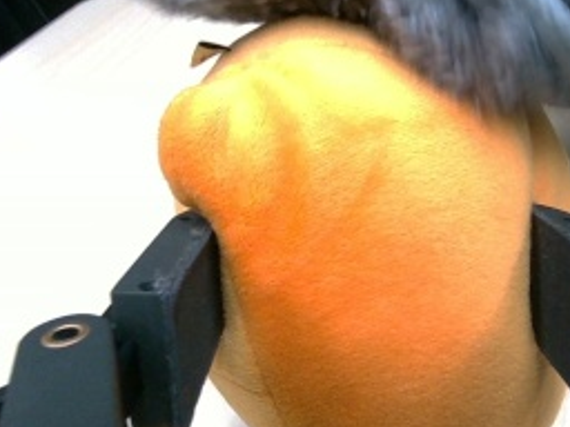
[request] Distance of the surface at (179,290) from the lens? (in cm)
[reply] I'd estimate 6.8 centimetres.
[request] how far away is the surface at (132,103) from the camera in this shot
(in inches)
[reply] I'd estimate 14.5 inches.
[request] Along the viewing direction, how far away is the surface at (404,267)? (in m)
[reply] Its depth is about 0.075 metres.
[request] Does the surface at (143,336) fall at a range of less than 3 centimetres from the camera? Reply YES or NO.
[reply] NO
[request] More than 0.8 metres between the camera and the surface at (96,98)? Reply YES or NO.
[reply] NO
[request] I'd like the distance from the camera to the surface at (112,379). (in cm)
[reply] Estimated at 5.8 centimetres.
